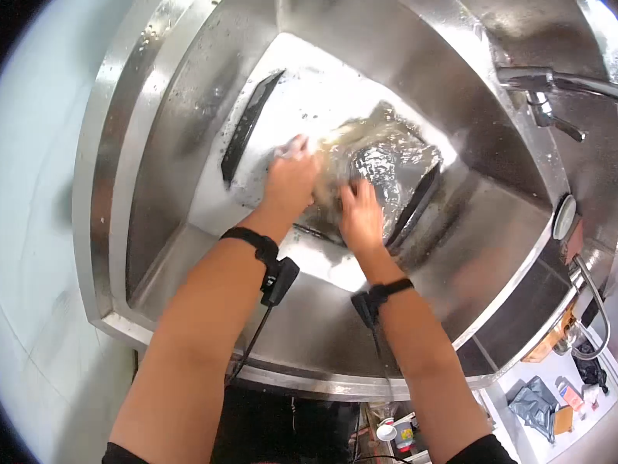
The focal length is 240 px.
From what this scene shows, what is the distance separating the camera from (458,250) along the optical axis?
21.10 inches

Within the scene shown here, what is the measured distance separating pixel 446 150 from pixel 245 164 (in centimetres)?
41.6

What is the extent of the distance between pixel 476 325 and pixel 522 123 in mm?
328

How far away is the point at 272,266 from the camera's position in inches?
11.68

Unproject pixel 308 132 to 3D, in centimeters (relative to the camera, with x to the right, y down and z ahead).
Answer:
(-0.2, -17.7, 39.9)

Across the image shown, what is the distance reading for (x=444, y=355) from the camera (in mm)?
236

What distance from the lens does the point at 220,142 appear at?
0.39m

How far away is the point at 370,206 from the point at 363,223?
0.04 metres

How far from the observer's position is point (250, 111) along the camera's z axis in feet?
1.19

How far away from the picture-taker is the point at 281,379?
12.26 inches

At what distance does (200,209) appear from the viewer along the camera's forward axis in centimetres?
42.1

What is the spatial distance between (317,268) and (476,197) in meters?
0.43

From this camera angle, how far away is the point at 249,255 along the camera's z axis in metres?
0.27

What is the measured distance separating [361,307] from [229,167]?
13.77 inches

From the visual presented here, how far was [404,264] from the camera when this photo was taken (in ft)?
1.86

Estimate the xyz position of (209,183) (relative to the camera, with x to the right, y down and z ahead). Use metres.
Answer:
(-0.188, -0.092, 0.414)

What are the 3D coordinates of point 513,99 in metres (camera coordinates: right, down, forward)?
(0.214, -0.146, 0.151)

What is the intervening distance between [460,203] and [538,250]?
246mm
